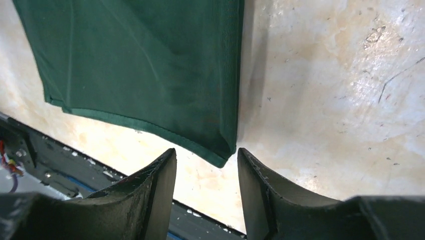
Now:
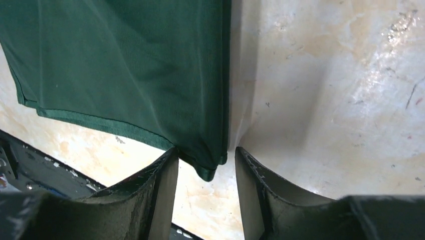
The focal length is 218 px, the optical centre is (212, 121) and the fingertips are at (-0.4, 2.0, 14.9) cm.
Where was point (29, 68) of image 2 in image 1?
[58, 71]
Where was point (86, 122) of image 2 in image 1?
[109, 120]
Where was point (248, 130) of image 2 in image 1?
[253, 120]
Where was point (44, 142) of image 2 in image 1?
[63, 133]
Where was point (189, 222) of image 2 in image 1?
[199, 202]
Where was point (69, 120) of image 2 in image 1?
[92, 117]
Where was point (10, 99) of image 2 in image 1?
[32, 93]
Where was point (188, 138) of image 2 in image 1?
[204, 134]
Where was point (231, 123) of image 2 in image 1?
[240, 115]
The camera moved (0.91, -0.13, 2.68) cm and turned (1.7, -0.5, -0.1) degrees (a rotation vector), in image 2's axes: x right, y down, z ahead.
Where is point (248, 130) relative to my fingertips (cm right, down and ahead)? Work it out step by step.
Same point in image 1: (253, 120)
Lens distortion: small
With the camera's turn undone = (253, 120) rotated by (-1.7, 0.5, 0.1) degrees = (255, 127)
Parallax in x = 255 - 248 = 7 px, too small to triangulate
Depth: about 14.1 cm
Right of the camera = (x - centre x) * depth / focal length = (248 - 212) * 14.1 / 218 = 2.3 cm
Down from the camera = (y - centre y) * depth / focal length = (130 - 121) * 14.1 / 218 = 0.6 cm
From the fingertips = (right, down, depth) - fingertips = (2.3, 0.6, 14.1) - (-0.4, 2.0, 14.9) = (2.7, -1.4, -0.8) cm
Between the fingers? maybe
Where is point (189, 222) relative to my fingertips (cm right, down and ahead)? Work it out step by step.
Same point in image 1: (199, 202)
Lens distortion: small
With the camera's turn undone = (199, 202) rotated by (-1.7, 0.5, 0.1) degrees = (201, 209)
Parallax in y = 209 - 222 = -13 px
Pixels from centre = 209 - 121 = 88 px
Depth = (focal length * move down - pixels from centre * move ahead) / parallax = (218 * (-0.13) - 88 * 2.68) / (-13) = (-28.34 - 235.84) / (-13) = -264.18 / (-13) = 20.3 cm
Right of the camera = (x - centre x) * depth / focal length = (189 - 212) * 20.3 / 218 = -2.1 cm
Down from the camera = (y - centre y) * depth / focal length = (222 - 121) * 20.3 / 218 = 9.4 cm
From the fingertips = (right, down, depth) - fingertips = (-2.1, 9.4, 20.3) - (-0.4, 2.0, 14.9) = (-1.7, 7.4, 5.4) cm
Between the fingers? no
